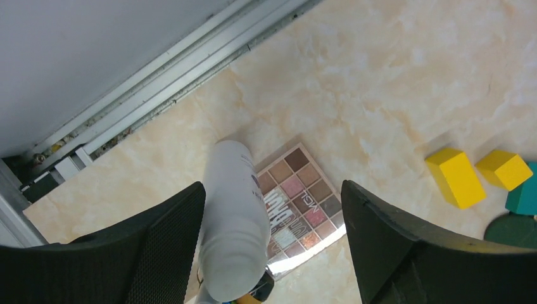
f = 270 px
Query: If the teal block at 520,204 were picked up and set down right beside the white bottle at 235,228, would it have moved mostly away from the camera or toward the camera?
Result: toward the camera
Query: Is the teal block at 520,204 lost if only the right half of the frame is kept?
Result: no
Query: With one ping from a sonar on the camera, would it pick up the echo off the teal block at 520,204 after the one off the white bottle at 235,228?
Result: yes
Query: Which answer, right or left, is the true side of the gripper where the teal block at 520,204 sits in the camera view?
Result: right
